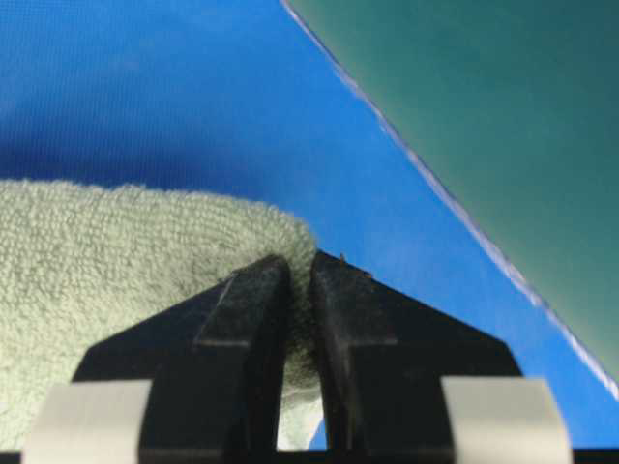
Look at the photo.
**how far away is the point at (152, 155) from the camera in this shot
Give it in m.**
It's 0.244 meters away.

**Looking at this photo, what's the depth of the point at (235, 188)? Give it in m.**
The camera is 0.254 meters from the point at (235, 188).

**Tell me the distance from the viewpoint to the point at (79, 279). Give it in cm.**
16.4 centimeters.

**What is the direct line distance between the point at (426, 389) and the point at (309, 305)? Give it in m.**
Looks like 0.061 meters.

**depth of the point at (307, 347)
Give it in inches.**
Looks like 5.6 inches.

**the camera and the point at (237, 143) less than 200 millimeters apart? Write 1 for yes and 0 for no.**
0

